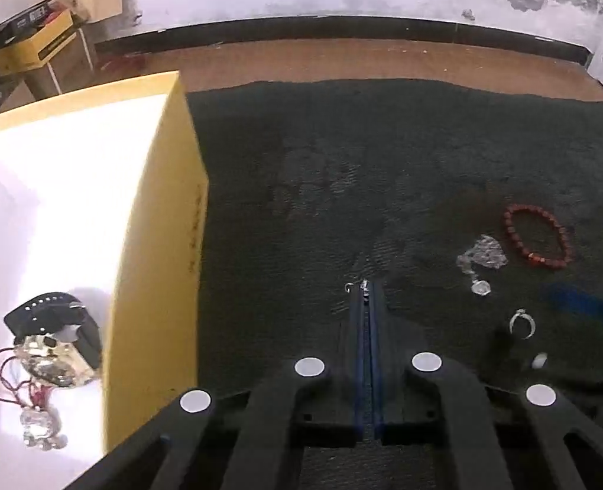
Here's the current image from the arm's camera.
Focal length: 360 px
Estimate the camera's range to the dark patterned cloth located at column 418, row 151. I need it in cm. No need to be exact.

The depth is 32 cm.

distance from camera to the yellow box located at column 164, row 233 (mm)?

I'd say 183 mm.

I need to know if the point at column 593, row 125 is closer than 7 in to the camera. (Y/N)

N

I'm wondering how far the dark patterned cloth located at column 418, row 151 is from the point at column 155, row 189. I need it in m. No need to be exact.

~0.24 m

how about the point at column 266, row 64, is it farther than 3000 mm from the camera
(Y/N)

N

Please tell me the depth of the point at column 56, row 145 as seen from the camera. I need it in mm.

249 mm, roughly.

